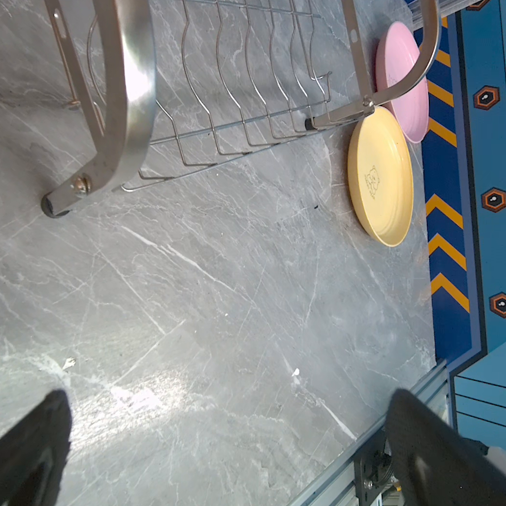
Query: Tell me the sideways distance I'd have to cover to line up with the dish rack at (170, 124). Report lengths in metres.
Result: 0.048m to the left to line up with the dish rack at (170, 124).
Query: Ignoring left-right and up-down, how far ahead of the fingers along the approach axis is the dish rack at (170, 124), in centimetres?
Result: The dish rack at (170, 124): 22.0cm.
